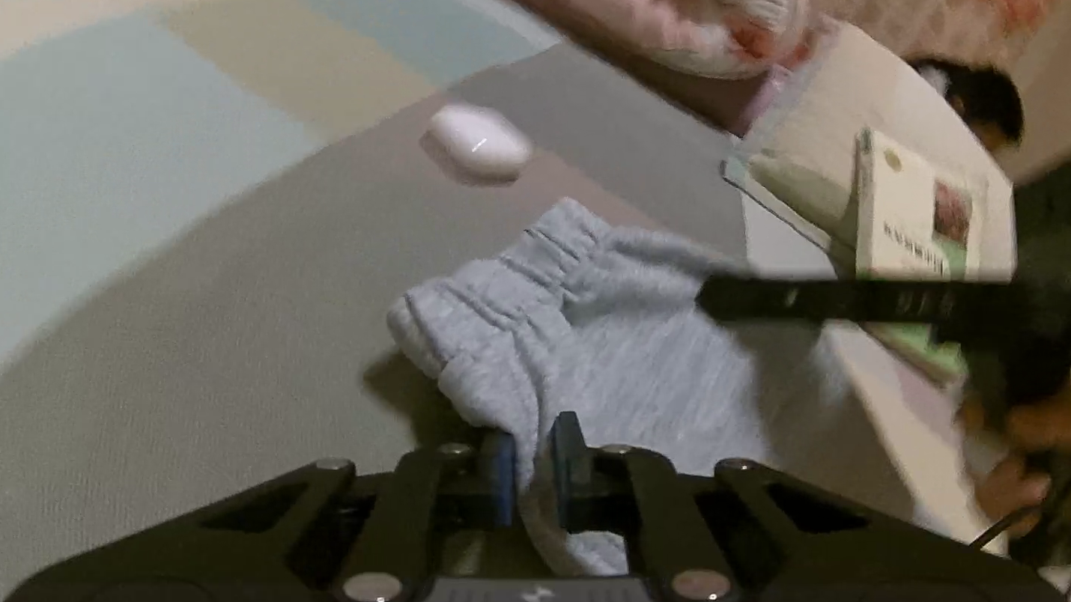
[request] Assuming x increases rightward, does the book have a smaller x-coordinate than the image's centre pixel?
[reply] no
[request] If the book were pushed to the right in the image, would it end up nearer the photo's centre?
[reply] no
